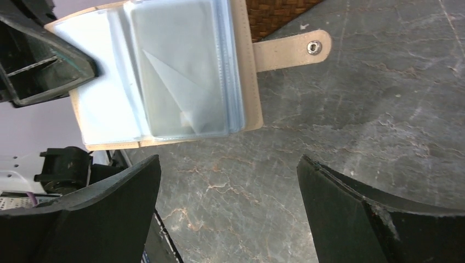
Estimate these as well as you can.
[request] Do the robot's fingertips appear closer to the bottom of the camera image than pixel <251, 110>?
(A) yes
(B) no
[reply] (A) yes
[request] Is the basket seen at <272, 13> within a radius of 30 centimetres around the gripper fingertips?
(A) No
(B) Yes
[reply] (B) Yes
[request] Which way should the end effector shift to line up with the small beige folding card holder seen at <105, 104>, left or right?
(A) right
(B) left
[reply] (B) left
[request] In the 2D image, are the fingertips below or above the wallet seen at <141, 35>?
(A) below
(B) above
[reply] (A) below
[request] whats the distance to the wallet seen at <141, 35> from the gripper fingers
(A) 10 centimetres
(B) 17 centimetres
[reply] (A) 10 centimetres
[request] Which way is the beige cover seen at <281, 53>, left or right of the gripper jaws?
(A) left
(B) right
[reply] (B) right
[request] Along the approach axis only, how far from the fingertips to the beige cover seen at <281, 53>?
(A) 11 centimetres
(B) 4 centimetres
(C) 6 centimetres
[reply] (C) 6 centimetres
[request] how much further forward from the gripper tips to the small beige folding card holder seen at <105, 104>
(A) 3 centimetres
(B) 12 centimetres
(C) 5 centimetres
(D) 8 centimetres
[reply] (C) 5 centimetres
